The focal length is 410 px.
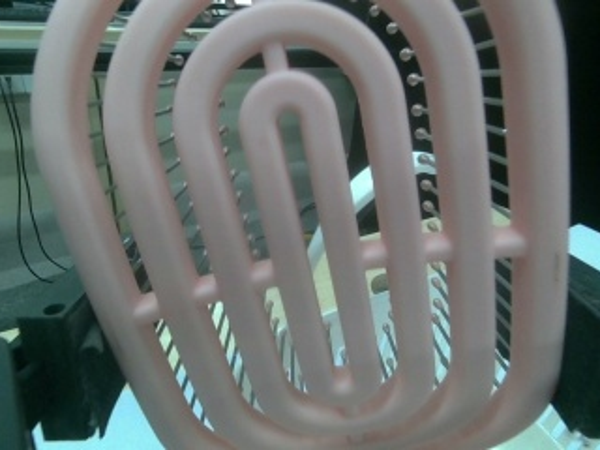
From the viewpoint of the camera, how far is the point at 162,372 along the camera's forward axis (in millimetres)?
71

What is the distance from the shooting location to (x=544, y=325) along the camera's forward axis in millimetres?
70

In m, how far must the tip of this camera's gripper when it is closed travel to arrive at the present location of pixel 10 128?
1.201

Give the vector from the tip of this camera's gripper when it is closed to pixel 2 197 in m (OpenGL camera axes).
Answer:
(-0.823, 0.082, -0.958)

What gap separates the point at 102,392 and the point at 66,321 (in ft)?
0.054

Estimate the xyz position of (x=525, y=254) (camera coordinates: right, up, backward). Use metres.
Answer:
(0.036, -0.005, -0.067)

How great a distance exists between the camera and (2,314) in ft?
3.725

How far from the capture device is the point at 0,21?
1003 millimetres

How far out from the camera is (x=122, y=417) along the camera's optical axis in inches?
8.21

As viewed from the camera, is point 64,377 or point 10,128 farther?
point 10,128

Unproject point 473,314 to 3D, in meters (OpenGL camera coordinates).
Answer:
(0.028, -0.015, -0.068)

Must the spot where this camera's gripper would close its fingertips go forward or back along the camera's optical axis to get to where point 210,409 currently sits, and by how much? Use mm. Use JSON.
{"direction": "back", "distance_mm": 42}

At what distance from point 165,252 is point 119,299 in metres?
0.013

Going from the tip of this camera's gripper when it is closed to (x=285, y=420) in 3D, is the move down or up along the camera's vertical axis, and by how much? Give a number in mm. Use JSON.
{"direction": "down", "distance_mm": 27}

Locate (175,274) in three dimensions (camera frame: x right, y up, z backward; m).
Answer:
(-0.020, -0.008, -0.065)

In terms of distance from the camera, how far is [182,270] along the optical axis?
0.065m

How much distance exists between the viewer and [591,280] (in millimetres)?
75

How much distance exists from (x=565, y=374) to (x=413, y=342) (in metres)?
0.029

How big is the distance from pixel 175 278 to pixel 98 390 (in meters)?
0.026

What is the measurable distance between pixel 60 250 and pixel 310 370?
4.544 ft

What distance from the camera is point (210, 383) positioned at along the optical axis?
2.79 inches

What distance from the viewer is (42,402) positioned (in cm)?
6.4

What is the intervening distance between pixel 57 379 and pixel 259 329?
3.5 centimetres

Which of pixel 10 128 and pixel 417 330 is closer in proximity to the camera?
pixel 417 330
